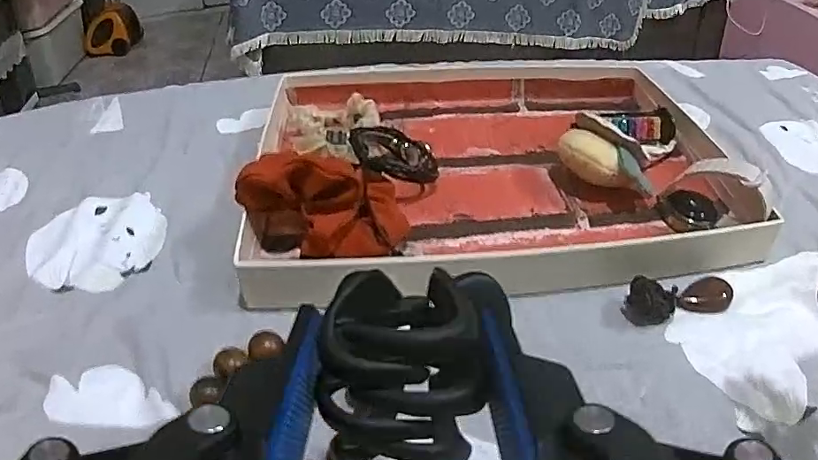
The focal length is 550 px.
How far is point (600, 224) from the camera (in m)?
0.338
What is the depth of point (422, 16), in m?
1.490
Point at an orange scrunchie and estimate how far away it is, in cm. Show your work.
Pixel: (350, 210)
Opposite edges: (235, 195), (408, 220)
Apparent span = sqrt((408 - 235)**2 + (220 - 195)**2) = 175 px
Real span ~ 9.9 cm
Depth = focal length * real span / apparent span = 550 * 9.9 / 175 = 31.1 cm
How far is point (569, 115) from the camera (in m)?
0.461
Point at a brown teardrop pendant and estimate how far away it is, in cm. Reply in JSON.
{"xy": [708, 295], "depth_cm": 27.3}
